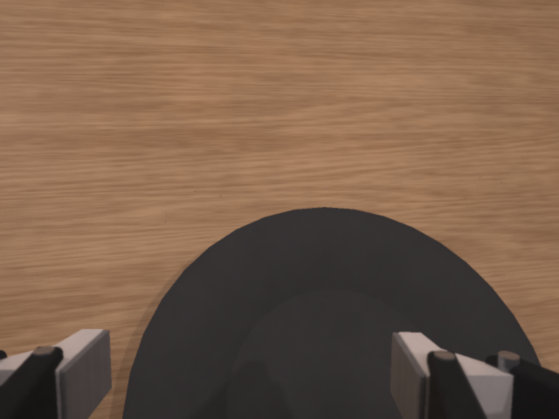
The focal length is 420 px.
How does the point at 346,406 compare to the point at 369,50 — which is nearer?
the point at 346,406

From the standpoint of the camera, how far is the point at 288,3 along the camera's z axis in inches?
12.76

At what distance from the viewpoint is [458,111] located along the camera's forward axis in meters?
0.29

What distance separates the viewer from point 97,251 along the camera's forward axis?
0.21 metres

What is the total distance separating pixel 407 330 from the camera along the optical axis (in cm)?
20.5

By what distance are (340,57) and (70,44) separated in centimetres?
18.1

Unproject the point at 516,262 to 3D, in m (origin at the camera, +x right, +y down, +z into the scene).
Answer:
(0.134, 0.030, 0.238)

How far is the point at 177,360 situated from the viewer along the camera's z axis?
17.6 cm

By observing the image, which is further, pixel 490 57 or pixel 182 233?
pixel 490 57

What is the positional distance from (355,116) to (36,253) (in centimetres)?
19.9

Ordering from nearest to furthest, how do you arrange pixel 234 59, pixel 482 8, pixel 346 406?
1. pixel 346 406
2. pixel 234 59
3. pixel 482 8

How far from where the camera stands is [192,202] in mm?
228

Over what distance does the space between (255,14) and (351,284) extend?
21.5 centimetres

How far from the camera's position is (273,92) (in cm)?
27.6

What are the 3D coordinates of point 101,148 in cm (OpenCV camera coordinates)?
(-10.0, -3.4, 23.7)

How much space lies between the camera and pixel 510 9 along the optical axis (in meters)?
0.36

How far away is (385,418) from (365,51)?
0.796 ft

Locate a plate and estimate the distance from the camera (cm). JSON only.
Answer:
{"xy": [310, 320], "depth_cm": 20.1}
